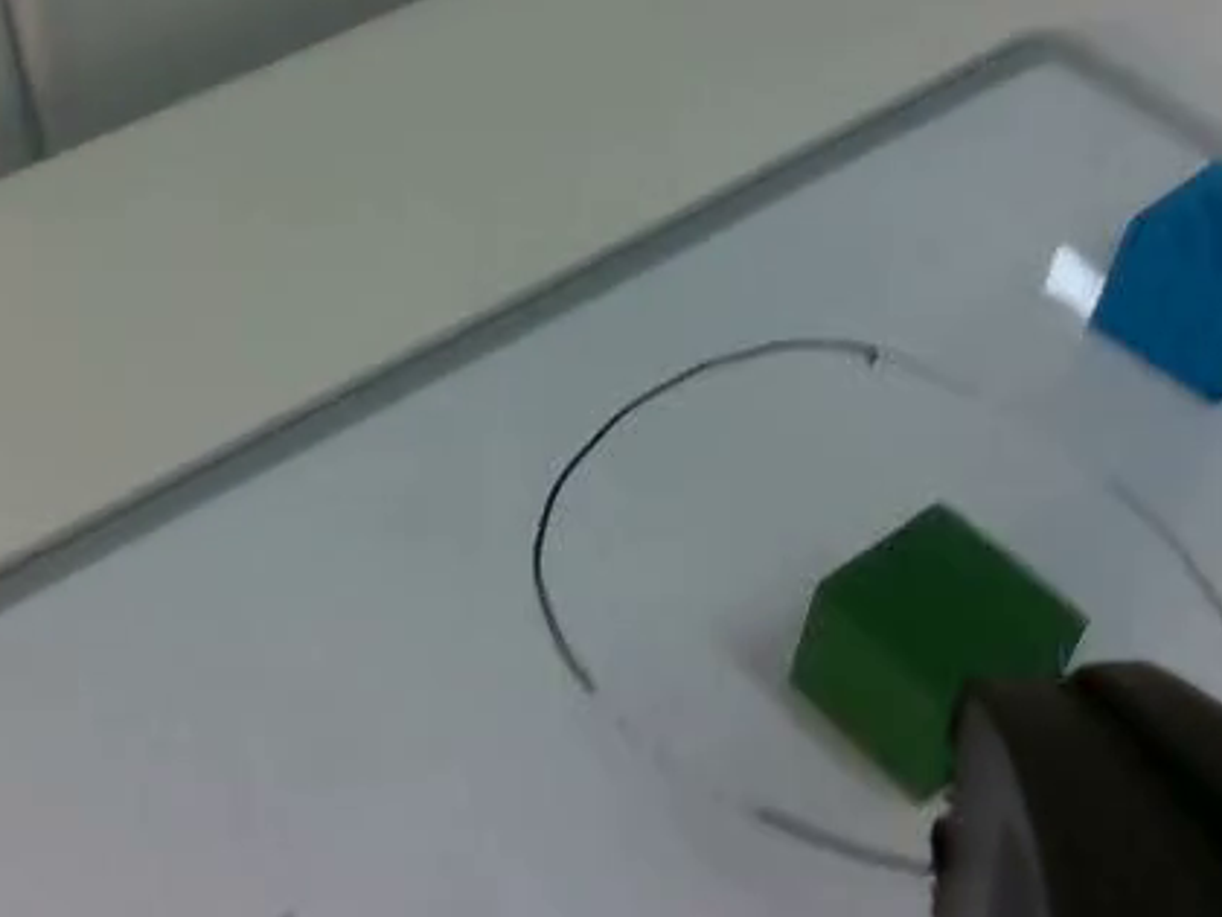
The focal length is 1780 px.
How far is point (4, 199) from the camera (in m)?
0.673
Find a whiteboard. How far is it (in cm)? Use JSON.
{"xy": [272, 720], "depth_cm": 50.9}
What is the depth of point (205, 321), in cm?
62.6
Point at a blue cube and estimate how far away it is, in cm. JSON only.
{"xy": [1194, 298], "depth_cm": 56.8}
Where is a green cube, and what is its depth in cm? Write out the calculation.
Pixel: (935, 606)
Endpoints: (842, 727), (1010, 559)
Size in the image = sqrt((1010 - 842)^2 + (727 - 559)^2) = 238 px
Actual size: about 6.5 cm
Distance = focal length * actual size / size in the image = 1780 * 6.5 / 238 = 48.6 cm
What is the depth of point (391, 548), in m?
0.549
